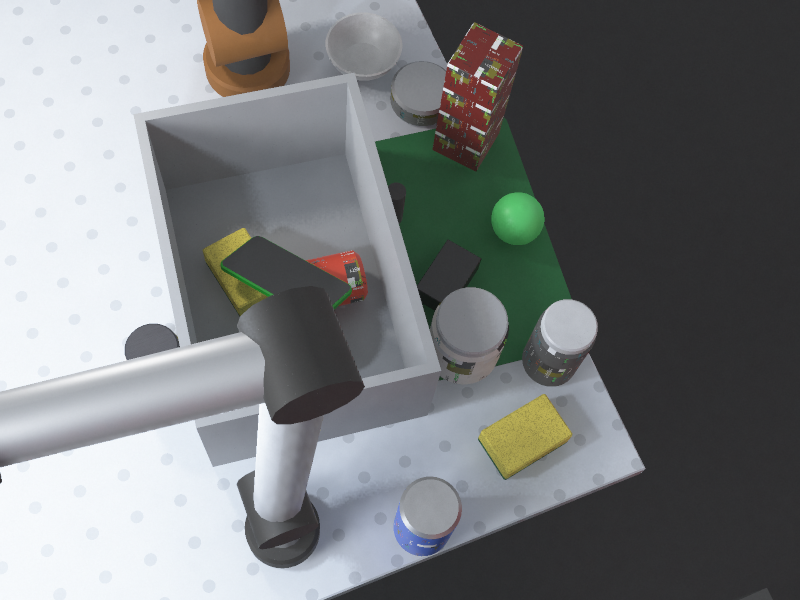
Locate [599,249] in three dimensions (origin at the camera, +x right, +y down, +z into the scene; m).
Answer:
(0.420, -0.106, 2.264)

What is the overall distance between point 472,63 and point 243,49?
0.982 ft

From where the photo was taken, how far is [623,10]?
2.50 meters

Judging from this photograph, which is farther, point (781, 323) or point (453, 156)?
point (781, 323)

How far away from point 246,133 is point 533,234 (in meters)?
0.37

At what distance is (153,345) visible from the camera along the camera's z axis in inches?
47.27

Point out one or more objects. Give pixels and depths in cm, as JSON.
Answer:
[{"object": "sponge", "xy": [524, 436], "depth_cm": 125.2}, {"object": "can", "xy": [427, 516], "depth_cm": 112.2}]

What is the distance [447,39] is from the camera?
244.1 centimetres

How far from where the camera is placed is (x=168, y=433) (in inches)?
49.70

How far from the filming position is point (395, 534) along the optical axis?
121.9 centimetres

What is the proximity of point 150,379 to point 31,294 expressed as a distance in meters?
0.70

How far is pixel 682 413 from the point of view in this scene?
2.14m

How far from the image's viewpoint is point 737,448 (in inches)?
83.36

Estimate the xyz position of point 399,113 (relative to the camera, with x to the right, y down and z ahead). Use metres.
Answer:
(-0.001, -0.248, 1.431)

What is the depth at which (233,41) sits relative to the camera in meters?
1.33

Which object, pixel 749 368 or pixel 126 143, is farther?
pixel 749 368

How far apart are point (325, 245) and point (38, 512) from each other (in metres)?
0.47

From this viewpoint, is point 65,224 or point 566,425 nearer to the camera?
point 566,425
